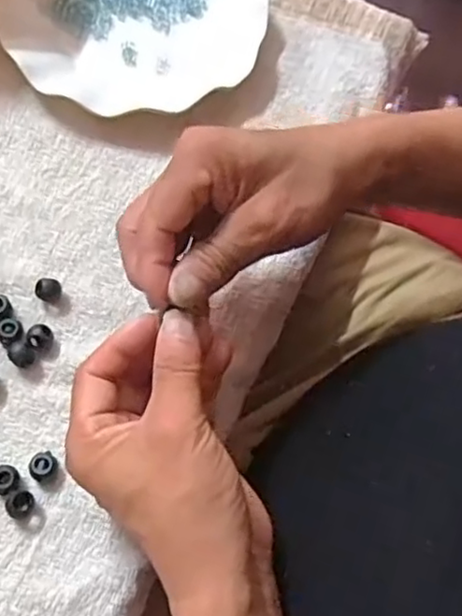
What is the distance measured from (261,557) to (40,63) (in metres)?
0.343

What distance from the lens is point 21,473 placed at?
0.342 metres

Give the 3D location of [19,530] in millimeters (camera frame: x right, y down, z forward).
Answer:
(-113, 118, 330)

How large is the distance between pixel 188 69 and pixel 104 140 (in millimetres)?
81

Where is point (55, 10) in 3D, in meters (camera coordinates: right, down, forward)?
(-0.127, -0.212, 0.462)

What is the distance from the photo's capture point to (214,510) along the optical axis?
0.896 feet

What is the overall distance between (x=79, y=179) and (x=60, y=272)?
68 mm

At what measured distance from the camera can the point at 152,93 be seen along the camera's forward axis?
0.452 m

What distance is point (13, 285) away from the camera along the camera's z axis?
386 millimetres

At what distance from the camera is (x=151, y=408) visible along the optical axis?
11.55 inches

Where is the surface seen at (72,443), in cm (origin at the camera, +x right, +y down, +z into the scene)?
(-7.6, 6.4, 29.9)

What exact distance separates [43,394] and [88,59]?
245mm

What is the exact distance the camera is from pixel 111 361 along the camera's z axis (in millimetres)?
315

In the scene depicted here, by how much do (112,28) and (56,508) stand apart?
337mm

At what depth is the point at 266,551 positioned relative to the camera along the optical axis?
11.70 inches

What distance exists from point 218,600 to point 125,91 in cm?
33.4

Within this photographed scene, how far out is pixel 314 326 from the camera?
469mm

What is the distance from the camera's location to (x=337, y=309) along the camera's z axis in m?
0.470
